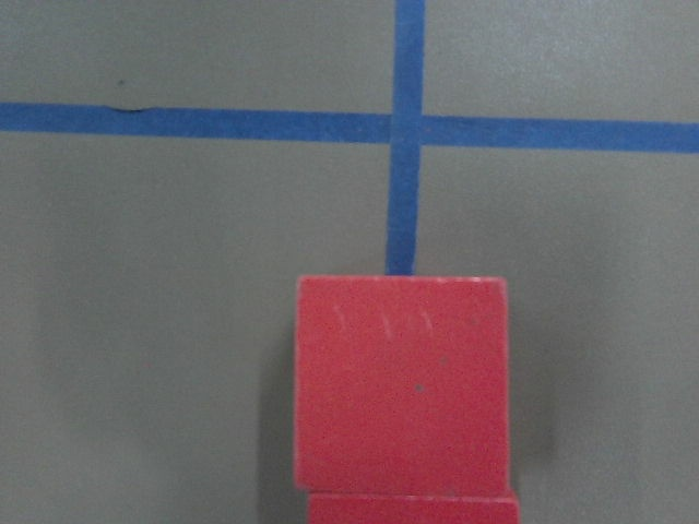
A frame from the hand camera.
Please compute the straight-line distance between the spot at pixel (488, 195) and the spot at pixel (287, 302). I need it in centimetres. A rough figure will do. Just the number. 8
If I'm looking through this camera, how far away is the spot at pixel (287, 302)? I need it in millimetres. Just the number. 170
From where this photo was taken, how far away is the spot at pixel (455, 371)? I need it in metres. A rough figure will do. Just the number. 0.12
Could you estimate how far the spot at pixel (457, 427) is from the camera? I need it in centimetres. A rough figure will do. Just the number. 12
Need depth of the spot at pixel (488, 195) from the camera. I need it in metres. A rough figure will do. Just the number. 0.17
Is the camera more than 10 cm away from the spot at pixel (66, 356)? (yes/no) Yes
